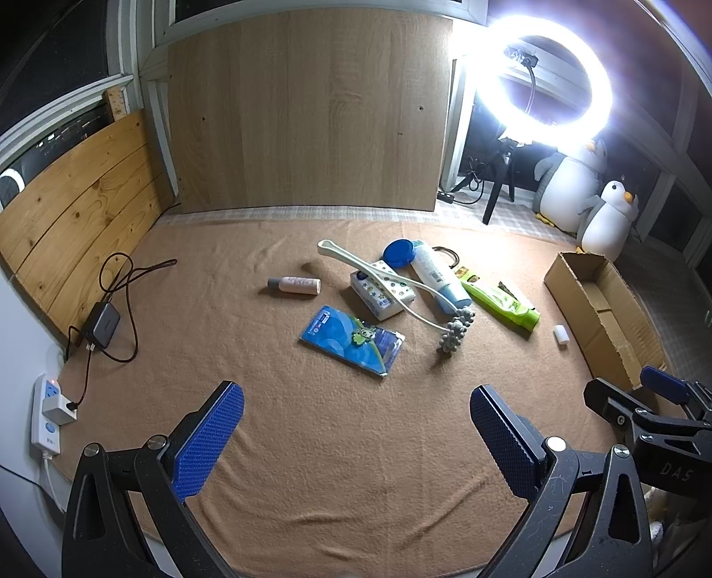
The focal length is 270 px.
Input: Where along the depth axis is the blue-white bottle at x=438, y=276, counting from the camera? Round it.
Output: 36cm
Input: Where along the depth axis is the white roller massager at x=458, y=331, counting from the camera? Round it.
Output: 29cm
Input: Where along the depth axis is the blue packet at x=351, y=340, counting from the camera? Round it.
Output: 32cm
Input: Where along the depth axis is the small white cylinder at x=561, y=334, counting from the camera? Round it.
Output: 32cm
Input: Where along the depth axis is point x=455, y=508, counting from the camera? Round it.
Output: 20cm
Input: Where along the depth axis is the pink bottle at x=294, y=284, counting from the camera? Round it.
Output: 36cm
